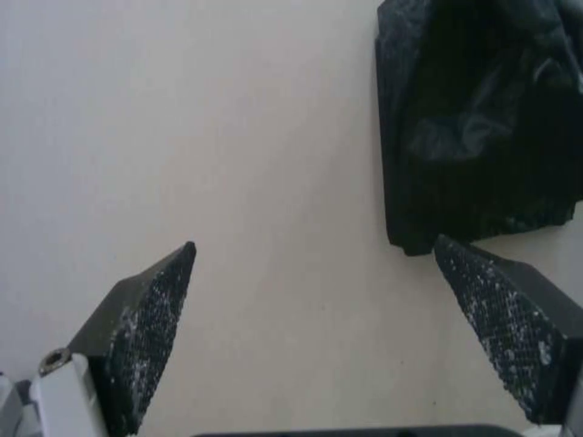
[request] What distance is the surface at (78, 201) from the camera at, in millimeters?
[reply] 415mm
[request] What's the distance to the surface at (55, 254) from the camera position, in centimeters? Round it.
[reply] 44cm
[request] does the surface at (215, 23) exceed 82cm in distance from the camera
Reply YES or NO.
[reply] NO
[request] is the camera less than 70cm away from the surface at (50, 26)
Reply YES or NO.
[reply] YES
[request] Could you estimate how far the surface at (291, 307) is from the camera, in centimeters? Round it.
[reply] 51cm
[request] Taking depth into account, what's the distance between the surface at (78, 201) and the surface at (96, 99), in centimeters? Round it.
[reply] 11cm
